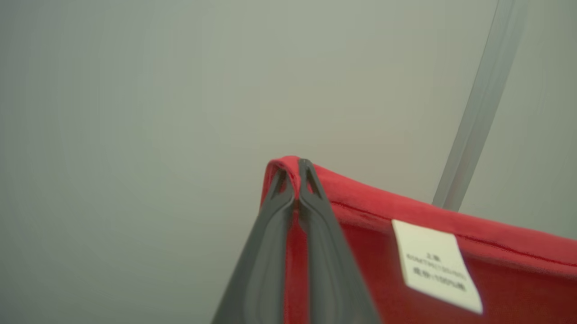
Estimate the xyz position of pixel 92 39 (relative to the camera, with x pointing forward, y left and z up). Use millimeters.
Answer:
(330, 308, 182)

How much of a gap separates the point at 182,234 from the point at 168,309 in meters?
0.191

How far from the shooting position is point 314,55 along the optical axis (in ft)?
1.146

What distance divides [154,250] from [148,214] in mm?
78

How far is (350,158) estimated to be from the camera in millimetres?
390

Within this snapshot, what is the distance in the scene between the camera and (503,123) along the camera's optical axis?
39.4 centimetres

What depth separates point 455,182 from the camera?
16.17 inches

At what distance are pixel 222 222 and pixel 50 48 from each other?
40.6cm

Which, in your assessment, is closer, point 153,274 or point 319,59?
point 319,59

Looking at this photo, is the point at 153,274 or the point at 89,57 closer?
the point at 89,57

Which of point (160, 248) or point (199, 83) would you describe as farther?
point (160, 248)

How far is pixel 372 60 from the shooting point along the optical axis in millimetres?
354

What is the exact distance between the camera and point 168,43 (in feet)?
1.107

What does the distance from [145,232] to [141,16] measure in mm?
375

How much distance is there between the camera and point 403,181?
403 millimetres

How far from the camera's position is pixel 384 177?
1.312ft

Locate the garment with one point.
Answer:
[360,211]

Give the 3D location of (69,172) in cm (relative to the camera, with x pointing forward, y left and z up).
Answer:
(37.9, 39.4, -3.3)
